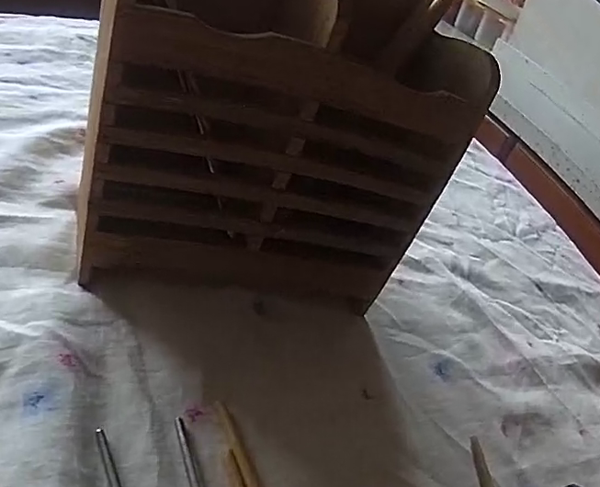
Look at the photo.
Does the camera see point 459,16 from a shorter distance than point 49,177? Yes or no?
no

Point 419,31 is how far from the camera?
I'd estimate 24.4 centimeters.

which one is more distant point 269,25 or point 160,59
Point 269,25 is the more distant one.

How far from the camera would you say point 284,151 is?
About 21.0 centimeters from the camera.

Using depth, how far is point 419,31 from point 160,59?
roughly 12.8 centimeters

how far away is point 94,363 from the camera in this shot
Roughly 18.7 centimeters from the viewpoint.

how far between point 284,151 and point 49,177
I get 13.0 centimeters.

